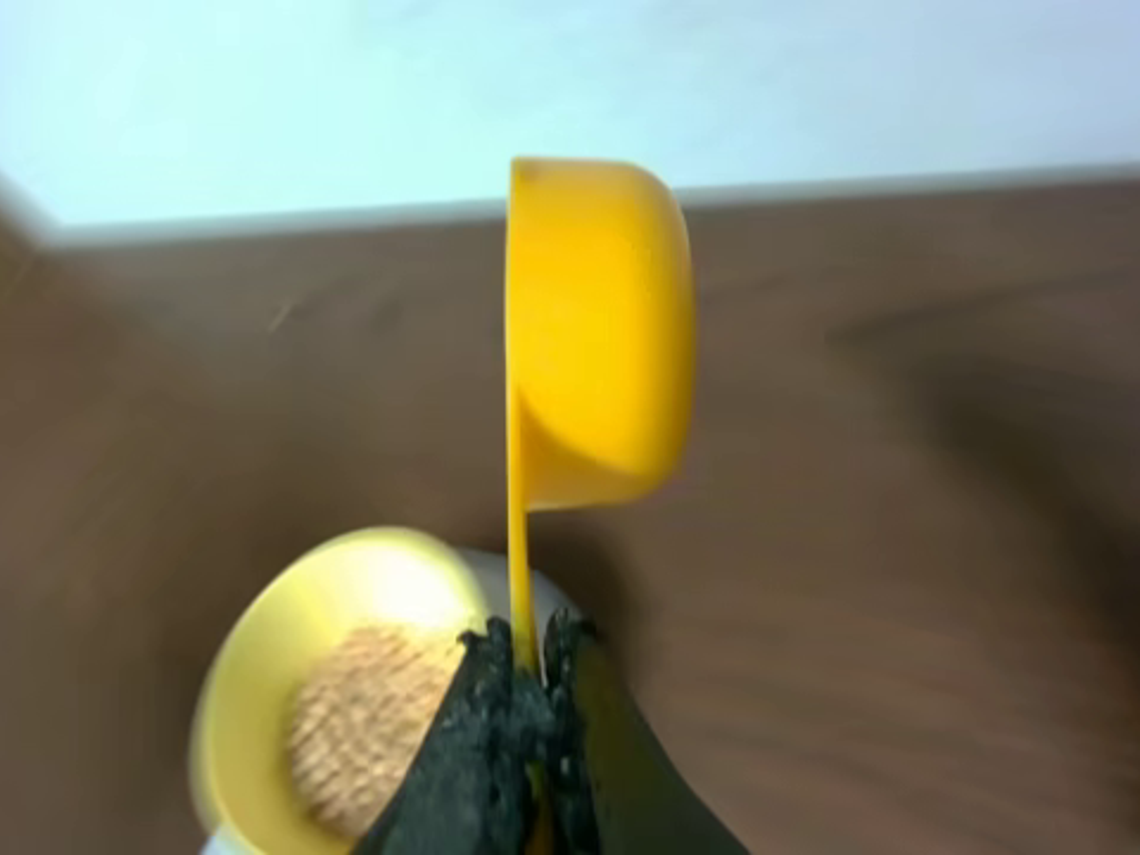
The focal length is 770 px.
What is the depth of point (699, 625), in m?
0.319
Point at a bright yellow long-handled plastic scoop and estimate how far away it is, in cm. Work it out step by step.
Position in the image: (597, 264)
Edge pixels: (507, 414), (687, 414)
Span in pixels = 687 - 507 = 180 px
Real span: about 2.7 cm
Depth = focal length * real span / span in pixels = 770 * 2.7 / 180 = 11.6 cm
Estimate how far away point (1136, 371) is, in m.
0.301
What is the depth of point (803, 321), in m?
0.383
